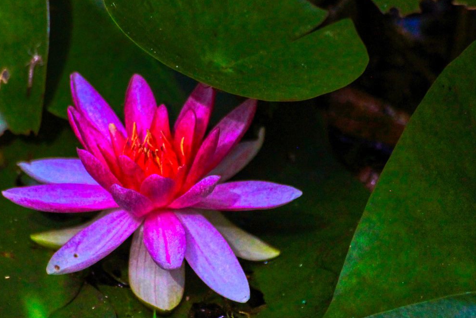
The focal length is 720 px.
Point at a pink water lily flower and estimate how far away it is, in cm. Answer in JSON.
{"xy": [155, 193], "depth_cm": 25.8}
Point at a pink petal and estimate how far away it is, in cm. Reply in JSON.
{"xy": [61, 198], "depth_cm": 27.0}
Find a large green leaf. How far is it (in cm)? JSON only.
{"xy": [228, 21], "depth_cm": 28.9}
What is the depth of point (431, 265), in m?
0.241
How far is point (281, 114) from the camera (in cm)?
33.2
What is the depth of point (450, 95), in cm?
24.7
